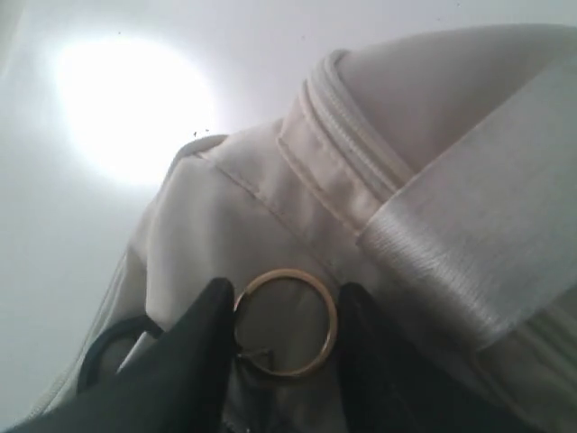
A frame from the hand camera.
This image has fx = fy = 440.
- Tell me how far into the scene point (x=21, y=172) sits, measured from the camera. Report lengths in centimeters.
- Estimated at 60.9 centimeters.
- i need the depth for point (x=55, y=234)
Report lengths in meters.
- Estimated at 0.502 meters.
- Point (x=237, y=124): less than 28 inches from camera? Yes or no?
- Yes
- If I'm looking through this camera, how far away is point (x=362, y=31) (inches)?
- Approximately 10.4 inches.
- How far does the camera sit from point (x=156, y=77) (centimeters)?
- I'd estimate 42.5 centimeters.
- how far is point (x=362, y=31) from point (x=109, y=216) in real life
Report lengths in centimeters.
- Close to 29.9 centimeters.
